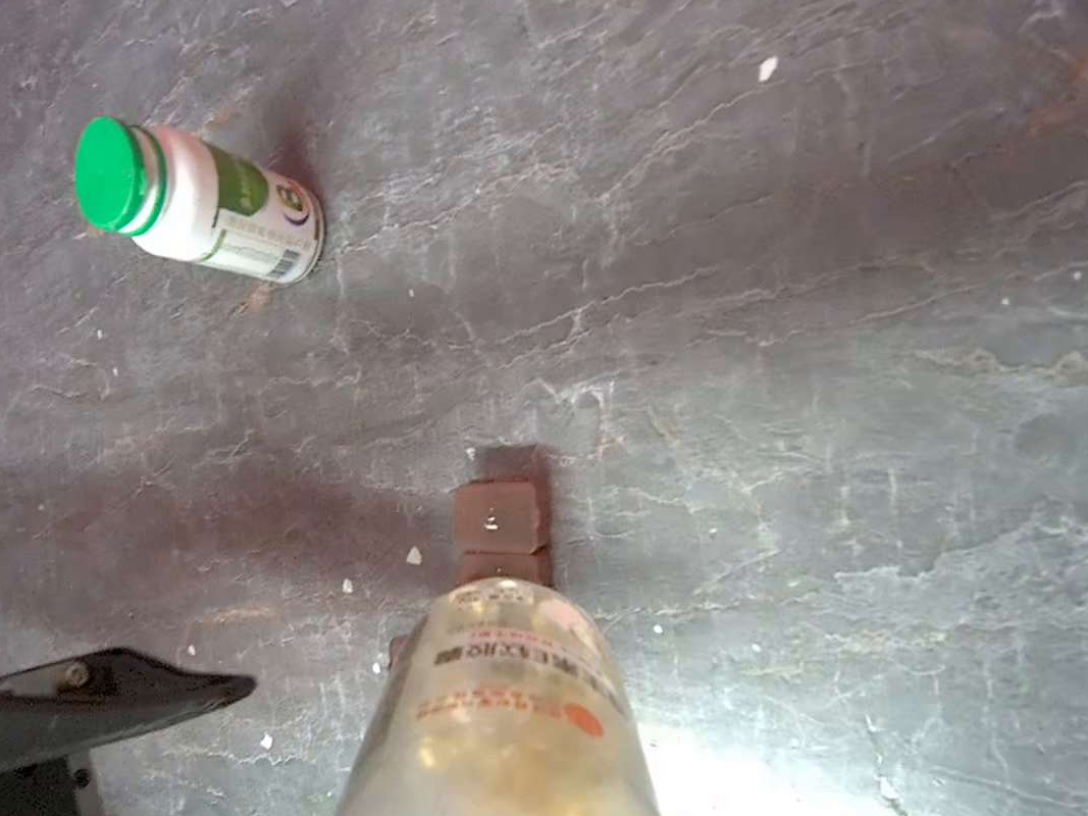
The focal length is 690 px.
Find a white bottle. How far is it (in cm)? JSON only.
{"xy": [201, 207], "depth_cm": 29.6}
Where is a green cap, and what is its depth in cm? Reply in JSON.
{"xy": [112, 182], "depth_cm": 27.6}
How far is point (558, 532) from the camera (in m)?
0.31
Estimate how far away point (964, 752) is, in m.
0.23
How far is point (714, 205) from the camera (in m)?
0.26
